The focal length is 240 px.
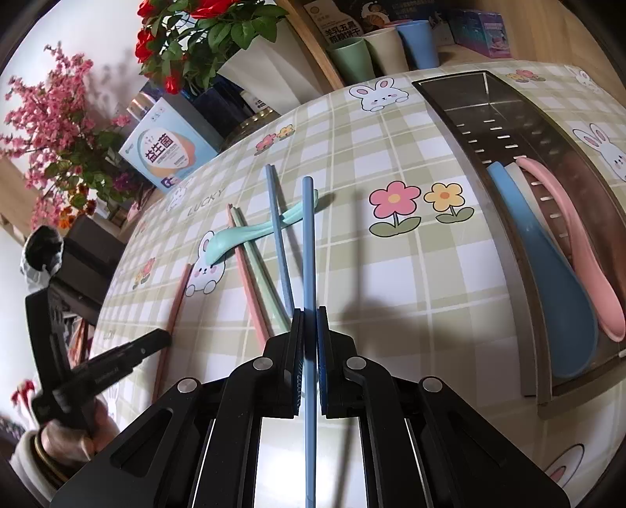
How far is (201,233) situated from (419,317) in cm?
28.5

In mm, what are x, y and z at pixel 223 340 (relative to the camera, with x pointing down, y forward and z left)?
(68, 185, 71)

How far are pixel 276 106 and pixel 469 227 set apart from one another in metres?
0.417

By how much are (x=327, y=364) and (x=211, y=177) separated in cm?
43.4

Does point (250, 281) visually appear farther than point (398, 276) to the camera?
Yes

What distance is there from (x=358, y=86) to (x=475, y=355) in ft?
1.239

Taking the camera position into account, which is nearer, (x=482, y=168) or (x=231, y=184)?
(x=482, y=168)

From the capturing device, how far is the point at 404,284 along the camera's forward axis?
136mm

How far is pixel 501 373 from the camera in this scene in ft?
0.267

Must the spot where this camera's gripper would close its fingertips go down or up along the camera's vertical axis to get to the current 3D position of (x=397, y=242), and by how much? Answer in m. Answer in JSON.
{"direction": "up", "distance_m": 0.048}

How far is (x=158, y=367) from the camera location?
0.694ft

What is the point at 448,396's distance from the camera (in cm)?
5.7

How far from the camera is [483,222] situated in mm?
126

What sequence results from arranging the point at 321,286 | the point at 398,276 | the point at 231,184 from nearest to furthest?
1. the point at 398,276
2. the point at 321,286
3. the point at 231,184

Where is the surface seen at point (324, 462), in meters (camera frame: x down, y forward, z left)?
(0.114, 0.100, -0.009)

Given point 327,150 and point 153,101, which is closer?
point 327,150

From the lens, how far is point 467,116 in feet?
0.583

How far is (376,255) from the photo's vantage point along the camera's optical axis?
156 mm

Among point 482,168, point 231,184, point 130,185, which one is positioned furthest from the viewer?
point 130,185

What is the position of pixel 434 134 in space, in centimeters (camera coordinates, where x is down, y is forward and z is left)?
(-12.1, 18.8, -12.1)

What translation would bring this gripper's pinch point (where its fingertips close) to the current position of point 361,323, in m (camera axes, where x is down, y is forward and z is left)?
(0.001, 0.008, -0.030)

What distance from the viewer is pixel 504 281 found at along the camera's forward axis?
0.103 meters

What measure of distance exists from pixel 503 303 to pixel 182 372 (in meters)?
0.259

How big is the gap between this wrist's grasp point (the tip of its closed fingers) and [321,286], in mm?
41

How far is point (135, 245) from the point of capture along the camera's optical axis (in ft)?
1.647

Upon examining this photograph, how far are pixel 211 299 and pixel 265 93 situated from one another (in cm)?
37.2

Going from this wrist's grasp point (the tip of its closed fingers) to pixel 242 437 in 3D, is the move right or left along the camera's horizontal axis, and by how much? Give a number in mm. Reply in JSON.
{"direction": "left", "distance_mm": 17}
